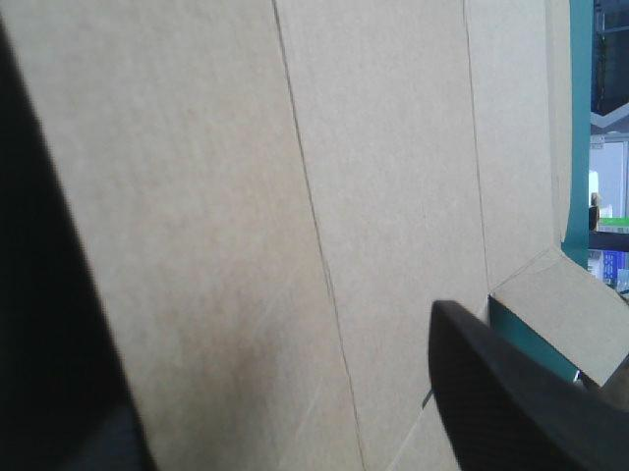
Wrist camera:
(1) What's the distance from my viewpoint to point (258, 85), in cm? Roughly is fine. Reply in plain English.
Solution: Seen from the camera, point (258, 85) lies at a depth of 15 centimetres.
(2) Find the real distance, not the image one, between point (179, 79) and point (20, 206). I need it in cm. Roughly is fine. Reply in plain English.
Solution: The distance of point (179, 79) from point (20, 206) is about 5 centimetres.
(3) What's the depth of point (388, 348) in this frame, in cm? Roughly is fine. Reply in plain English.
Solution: Point (388, 348) is at a depth of 23 centimetres.
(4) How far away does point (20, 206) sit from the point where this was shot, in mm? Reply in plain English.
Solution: From the lens, point (20, 206) is about 95 millimetres away.
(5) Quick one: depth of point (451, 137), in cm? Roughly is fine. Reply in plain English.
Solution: Relative to the camera, point (451, 137) sits at a depth of 29 centimetres.
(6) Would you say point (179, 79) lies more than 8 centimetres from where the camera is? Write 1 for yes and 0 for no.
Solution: 1
